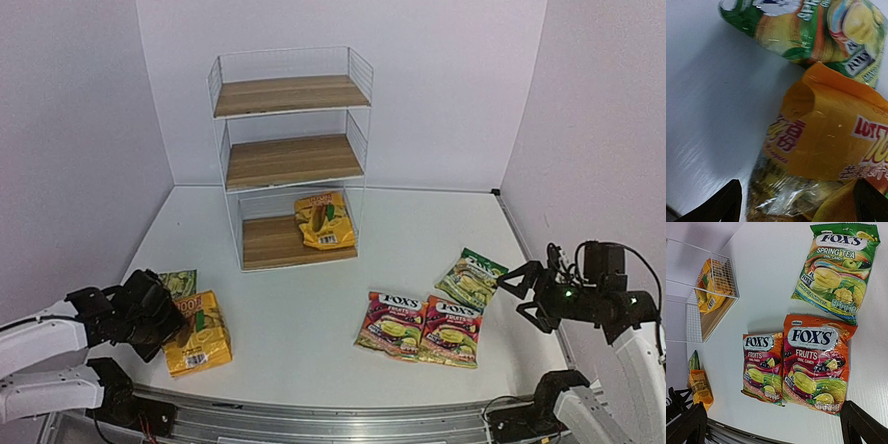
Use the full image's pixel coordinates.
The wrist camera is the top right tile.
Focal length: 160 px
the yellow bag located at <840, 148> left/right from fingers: 2.1 centimetres to the right
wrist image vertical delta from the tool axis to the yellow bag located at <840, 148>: 3.7 centimetres up
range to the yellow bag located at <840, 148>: 7.6 centimetres
